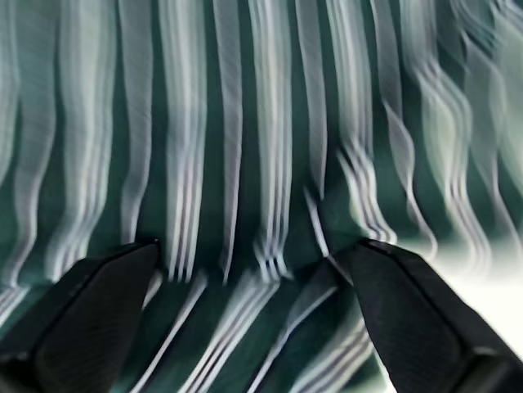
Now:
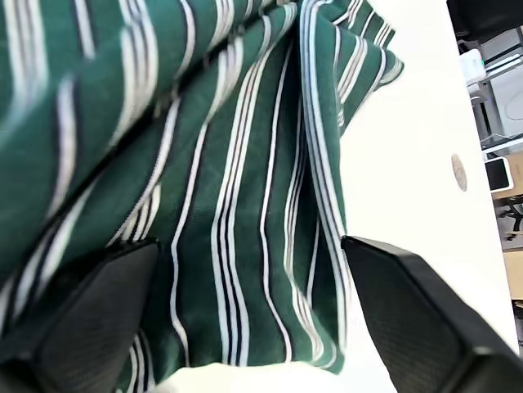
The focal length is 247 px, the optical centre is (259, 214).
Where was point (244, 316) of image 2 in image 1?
[373, 177]
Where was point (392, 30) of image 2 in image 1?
out of view
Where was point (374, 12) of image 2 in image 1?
out of view
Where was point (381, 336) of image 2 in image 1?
on the gripper
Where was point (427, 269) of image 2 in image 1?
on the gripper
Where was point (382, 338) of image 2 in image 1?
on the gripper
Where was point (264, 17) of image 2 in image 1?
out of view
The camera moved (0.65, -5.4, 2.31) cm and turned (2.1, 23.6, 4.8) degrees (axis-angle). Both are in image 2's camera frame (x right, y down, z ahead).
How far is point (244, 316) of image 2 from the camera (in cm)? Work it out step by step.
Same point in image 1: (373, 177)
Lens distortion: small
Corrected for the turn = (373, 177) rotated by (-2.1, -23.6, -4.8) degrees = (261, 185)
Shift in y = 185 - 316 = -131 px
Pixels from centre = 185 - 214 = -29 px
Depth = (focal length * move down - pixels from centre * move ahead) / shift = (247 * (-5.4) - (-29) * 2.31) / (-131) = (-1333.8 - (-66.99)) / (-131) = -1266.81 / (-131) = 9.7 cm
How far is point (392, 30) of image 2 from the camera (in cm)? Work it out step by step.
Same point in image 1: out of view, so can't triangulate
Depth by eye ≈ 23.2 cm
